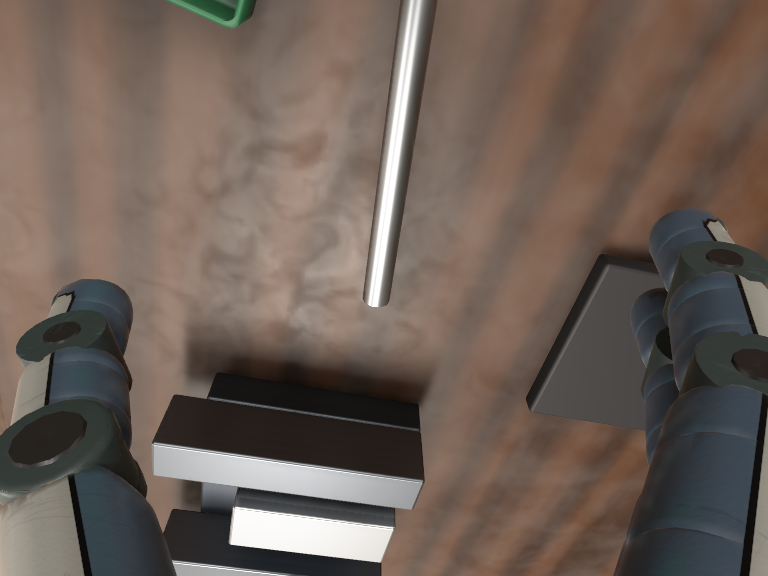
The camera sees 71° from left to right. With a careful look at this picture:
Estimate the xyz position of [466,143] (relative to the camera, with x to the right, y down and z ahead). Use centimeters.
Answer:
(4.2, -7.4, 27.2)

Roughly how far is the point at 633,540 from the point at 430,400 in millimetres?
322

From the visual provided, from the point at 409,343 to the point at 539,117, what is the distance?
156 millimetres

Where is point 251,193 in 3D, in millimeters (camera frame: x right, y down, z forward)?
(-71, -51, 287)

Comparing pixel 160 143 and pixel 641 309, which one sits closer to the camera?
pixel 641 309

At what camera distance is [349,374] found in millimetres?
359

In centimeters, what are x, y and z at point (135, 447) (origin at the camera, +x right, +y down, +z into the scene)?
(-18.5, 11.9, 39.7)

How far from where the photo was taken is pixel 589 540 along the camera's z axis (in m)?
0.466

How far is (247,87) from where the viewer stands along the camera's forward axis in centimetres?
25.7

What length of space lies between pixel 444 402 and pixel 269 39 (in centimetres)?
25.1

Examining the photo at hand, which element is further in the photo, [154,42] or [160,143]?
[160,143]

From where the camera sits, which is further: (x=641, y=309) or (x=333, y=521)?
(x=333, y=521)

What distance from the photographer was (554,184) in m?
0.285

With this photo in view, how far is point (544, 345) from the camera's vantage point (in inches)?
13.60

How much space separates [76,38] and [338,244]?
0.517 feet

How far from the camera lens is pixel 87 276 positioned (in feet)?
1.034

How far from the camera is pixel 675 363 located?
0.080 metres

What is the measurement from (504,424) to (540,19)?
0.264 metres

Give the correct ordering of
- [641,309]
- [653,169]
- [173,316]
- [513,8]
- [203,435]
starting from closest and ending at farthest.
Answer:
[641,309], [513,8], [653,169], [203,435], [173,316]

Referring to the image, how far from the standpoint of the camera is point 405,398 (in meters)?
0.371

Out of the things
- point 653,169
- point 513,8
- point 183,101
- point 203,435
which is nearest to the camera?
point 513,8

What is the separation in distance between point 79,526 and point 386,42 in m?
0.234

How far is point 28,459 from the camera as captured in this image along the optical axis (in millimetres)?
72
